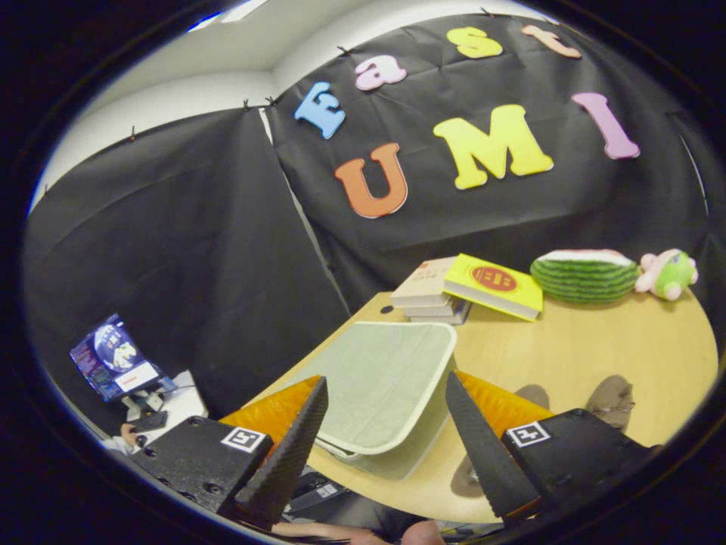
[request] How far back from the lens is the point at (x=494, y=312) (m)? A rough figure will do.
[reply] 0.60
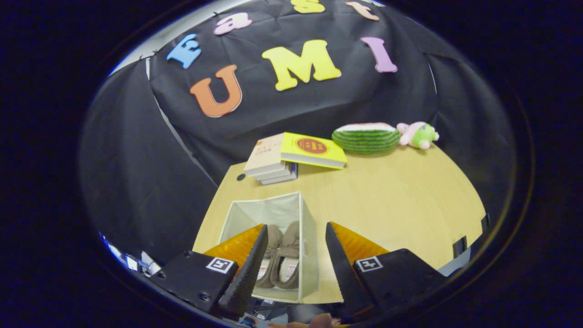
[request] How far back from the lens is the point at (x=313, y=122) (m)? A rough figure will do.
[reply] 0.82
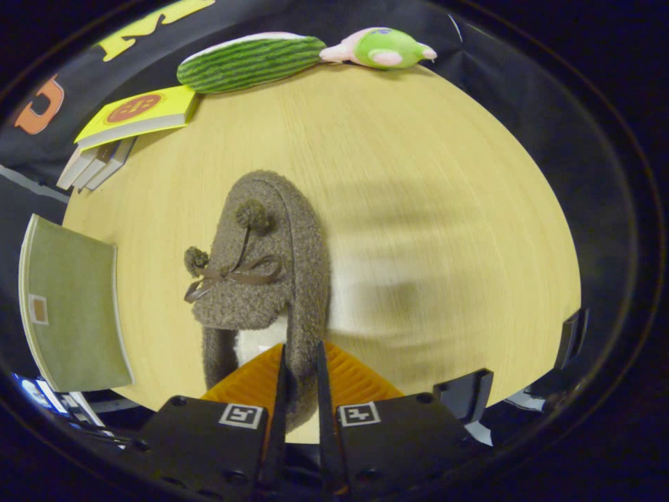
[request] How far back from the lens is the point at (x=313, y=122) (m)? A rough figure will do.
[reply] 0.25
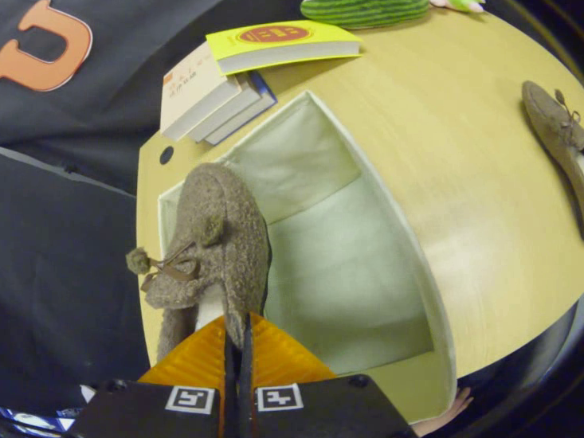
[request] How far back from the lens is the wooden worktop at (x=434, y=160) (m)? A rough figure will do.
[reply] 0.30
